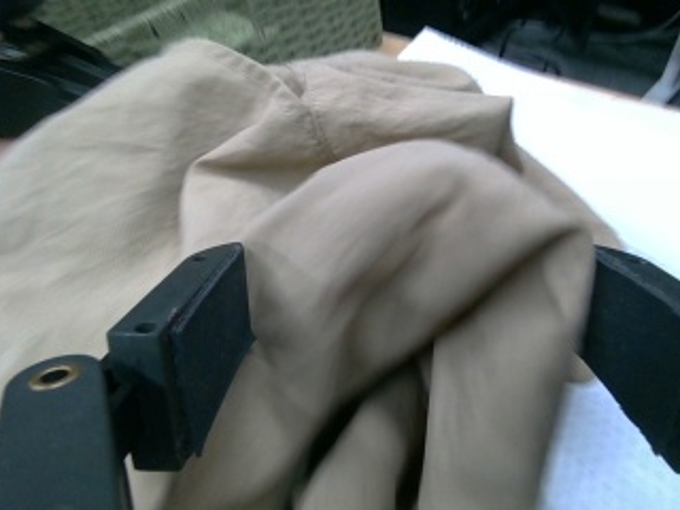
sensor-to-surface at (258, 273) distance: 10.0 cm
sensor-to-surface at (11, 94) distance: 21.5 cm
sensor-to-surface at (347, 349) distance: 9.6 cm
